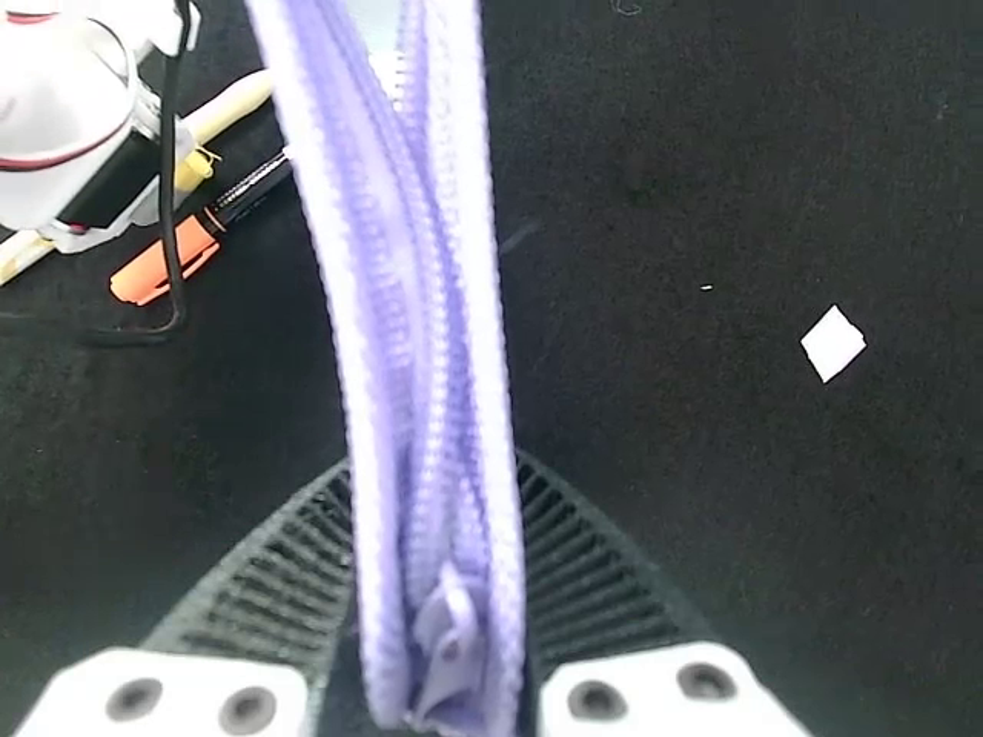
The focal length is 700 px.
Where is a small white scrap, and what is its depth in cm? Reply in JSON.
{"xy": [833, 340], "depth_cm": 27.5}
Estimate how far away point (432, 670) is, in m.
0.100
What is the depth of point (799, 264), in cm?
27.3
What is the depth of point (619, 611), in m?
0.089
